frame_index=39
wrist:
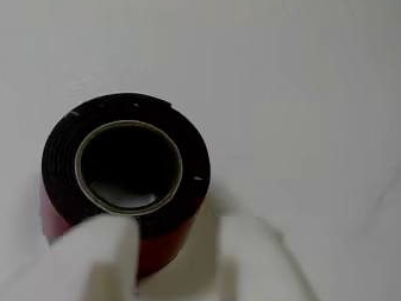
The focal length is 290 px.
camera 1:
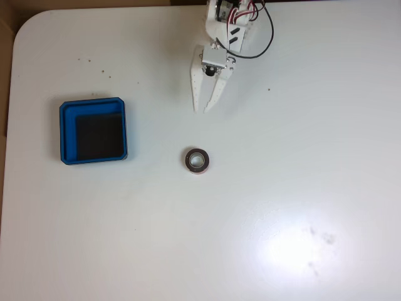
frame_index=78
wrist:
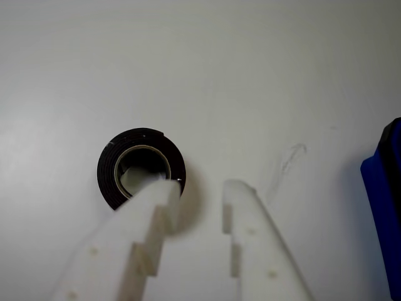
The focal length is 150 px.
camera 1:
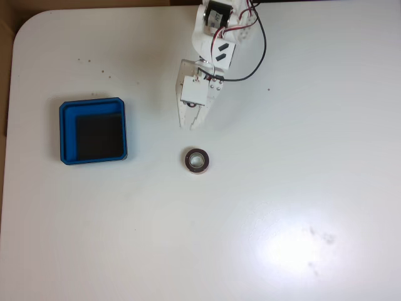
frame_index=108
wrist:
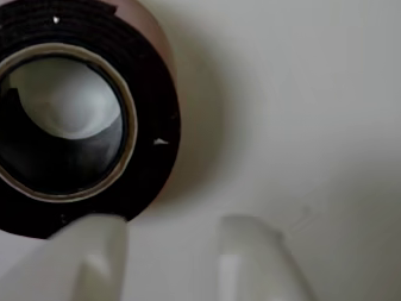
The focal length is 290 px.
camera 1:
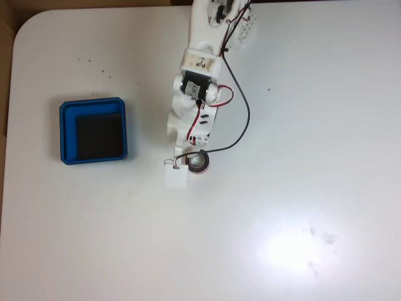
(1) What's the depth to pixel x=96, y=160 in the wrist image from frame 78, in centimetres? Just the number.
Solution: 19.1
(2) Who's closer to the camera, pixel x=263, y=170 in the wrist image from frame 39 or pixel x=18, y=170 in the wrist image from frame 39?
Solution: pixel x=18, y=170 in the wrist image from frame 39
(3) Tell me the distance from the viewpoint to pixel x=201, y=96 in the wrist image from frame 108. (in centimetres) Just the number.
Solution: 14.5
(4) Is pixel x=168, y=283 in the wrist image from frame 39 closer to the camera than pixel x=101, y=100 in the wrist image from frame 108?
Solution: No
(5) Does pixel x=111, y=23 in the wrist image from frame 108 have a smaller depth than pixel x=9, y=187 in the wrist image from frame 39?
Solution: Yes
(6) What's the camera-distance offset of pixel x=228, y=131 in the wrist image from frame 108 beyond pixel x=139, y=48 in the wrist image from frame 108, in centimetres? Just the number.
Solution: 4.9
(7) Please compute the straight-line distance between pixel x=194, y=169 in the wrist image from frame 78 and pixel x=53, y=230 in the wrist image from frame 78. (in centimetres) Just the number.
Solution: 17.2
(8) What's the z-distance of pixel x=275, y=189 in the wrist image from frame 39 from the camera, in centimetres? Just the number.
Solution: 22.0
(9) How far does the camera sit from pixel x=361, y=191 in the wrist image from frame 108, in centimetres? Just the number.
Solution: 17.0
